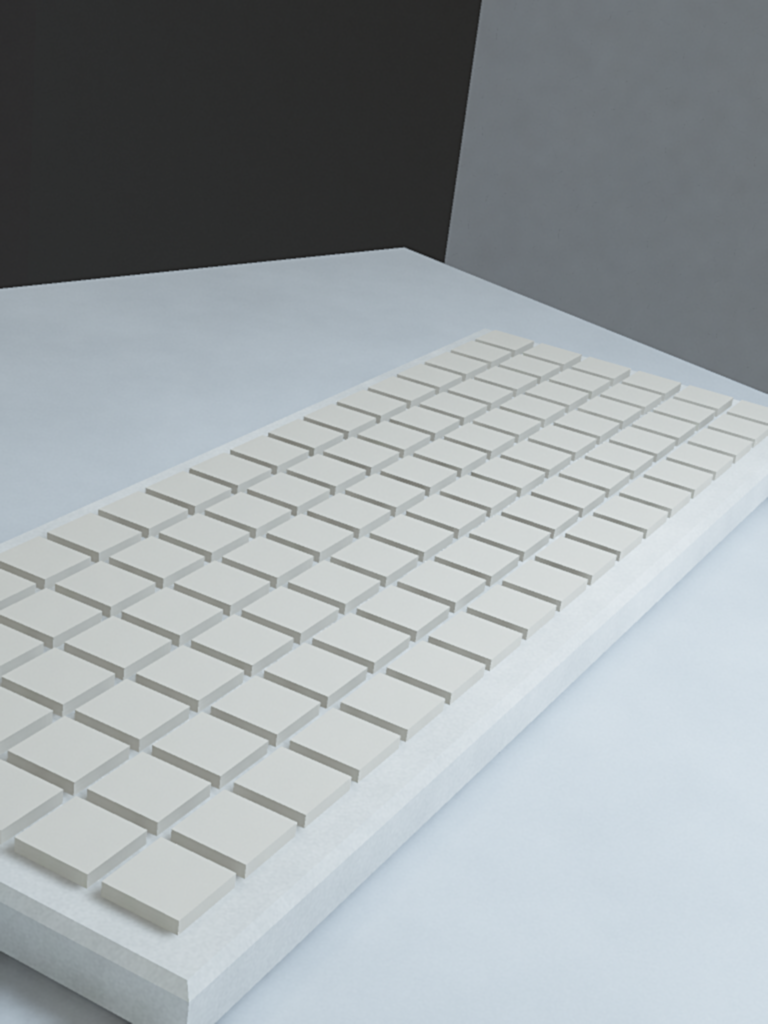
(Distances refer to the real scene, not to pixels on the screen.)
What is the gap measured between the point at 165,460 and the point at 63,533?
0.313 ft

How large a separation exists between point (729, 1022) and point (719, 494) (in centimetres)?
21.5

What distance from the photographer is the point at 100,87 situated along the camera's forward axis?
123.2cm

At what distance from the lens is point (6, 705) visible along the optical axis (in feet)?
1.004

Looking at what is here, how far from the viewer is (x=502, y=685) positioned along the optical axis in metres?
0.343

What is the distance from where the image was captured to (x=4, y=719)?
302mm

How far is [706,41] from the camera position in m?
2.534

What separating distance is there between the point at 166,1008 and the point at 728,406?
0.345 meters

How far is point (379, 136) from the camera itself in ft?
4.735

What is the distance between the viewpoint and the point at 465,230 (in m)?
2.628

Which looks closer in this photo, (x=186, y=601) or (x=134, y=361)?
(x=186, y=601)

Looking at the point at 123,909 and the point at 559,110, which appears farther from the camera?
the point at 559,110

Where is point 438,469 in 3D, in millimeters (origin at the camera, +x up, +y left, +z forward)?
(12, -15, 445)

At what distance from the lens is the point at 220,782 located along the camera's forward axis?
294 millimetres

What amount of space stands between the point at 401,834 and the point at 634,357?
1.172 ft

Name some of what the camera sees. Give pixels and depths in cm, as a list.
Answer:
- keyboard (324, 648): 34.5 cm

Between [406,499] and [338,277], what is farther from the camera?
[338,277]

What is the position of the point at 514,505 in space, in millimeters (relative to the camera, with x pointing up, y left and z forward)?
(2, -36, 428)
